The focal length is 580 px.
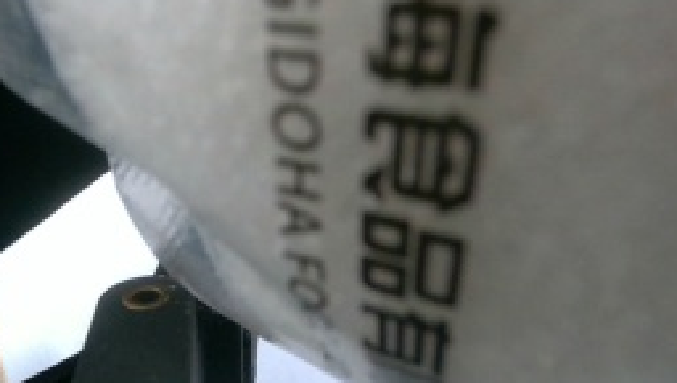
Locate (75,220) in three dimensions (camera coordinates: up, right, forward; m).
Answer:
(-0.020, -0.182, 0.384)

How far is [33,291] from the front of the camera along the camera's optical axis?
35.0 cm

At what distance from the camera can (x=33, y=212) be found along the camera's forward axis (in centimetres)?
40.6

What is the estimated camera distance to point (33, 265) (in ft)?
1.204

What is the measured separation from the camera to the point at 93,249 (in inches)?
13.91

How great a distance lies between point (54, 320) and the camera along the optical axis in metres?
0.326

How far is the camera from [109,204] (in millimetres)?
379

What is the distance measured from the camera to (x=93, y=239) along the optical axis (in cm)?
36.0

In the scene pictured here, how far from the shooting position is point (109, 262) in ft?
1.116

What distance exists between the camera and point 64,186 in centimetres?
41.8
